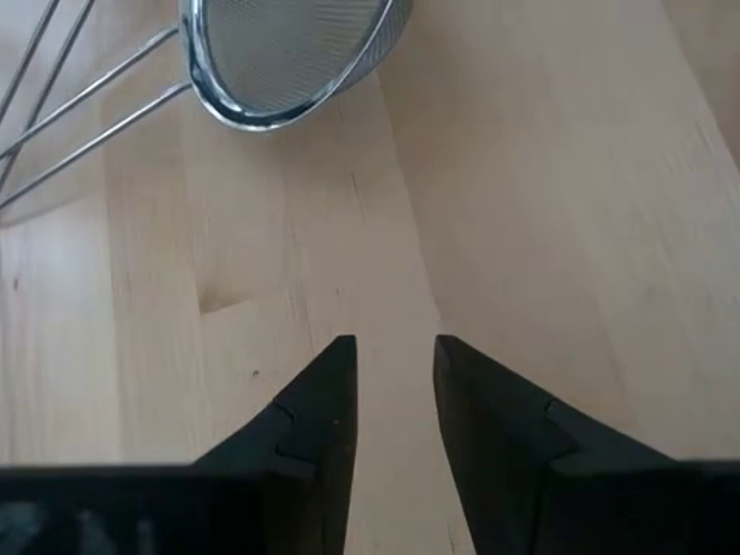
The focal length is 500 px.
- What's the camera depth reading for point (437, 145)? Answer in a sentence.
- I'd estimate 6.8 inches.
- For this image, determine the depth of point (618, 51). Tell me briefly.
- 6.2 inches.
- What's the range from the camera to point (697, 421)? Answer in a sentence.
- Its depth is about 5.1 inches.
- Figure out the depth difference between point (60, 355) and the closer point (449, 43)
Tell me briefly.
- 1.5 inches, approximately.
